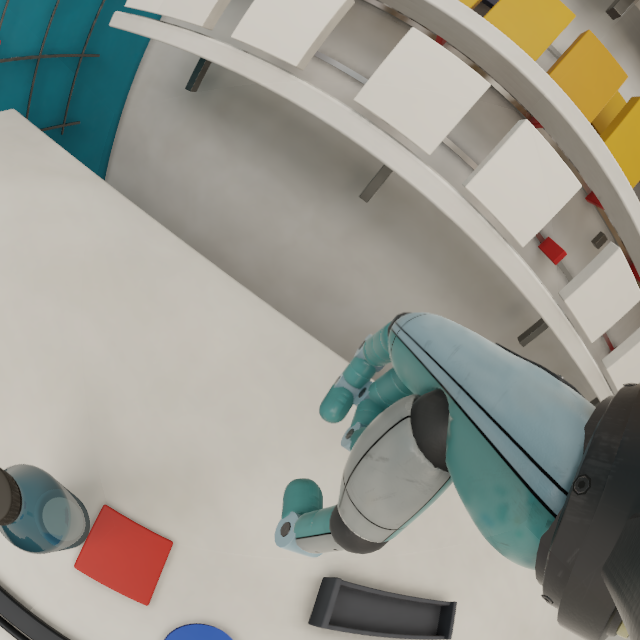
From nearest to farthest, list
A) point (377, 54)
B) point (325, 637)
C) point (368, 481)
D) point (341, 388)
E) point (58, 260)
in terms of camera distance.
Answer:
1. point (368, 481)
2. point (341, 388)
3. point (325, 637)
4. point (58, 260)
5. point (377, 54)

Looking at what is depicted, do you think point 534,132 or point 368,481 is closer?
point 368,481

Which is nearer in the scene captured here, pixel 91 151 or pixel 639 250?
pixel 639 250

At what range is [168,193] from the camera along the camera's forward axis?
4.584ft

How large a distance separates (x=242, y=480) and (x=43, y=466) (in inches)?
10.11

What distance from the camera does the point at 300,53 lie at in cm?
47.7

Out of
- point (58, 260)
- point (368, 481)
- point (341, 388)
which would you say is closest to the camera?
point (368, 481)

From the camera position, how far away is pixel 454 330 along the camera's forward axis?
102 mm

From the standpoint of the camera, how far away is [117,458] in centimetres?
27.9

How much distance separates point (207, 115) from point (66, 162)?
844mm

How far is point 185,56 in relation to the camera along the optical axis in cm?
95.5

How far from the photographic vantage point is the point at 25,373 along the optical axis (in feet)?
0.832

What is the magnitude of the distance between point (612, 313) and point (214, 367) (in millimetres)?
983

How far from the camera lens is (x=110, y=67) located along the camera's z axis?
2.801 feet

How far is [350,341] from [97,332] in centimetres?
134.3

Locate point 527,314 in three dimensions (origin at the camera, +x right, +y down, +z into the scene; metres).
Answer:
(0.998, -0.026, 1.230)

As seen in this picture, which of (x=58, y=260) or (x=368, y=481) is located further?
(x=58, y=260)

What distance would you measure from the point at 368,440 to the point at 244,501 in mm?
334

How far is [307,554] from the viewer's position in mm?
116

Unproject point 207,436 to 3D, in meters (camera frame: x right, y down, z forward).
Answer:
(-0.150, 0.156, 0.368)

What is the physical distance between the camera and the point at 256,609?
24.1 cm

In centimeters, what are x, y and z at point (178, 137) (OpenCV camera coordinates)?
(-70.1, -90.4, 120.7)

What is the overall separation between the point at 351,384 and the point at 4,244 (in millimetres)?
594
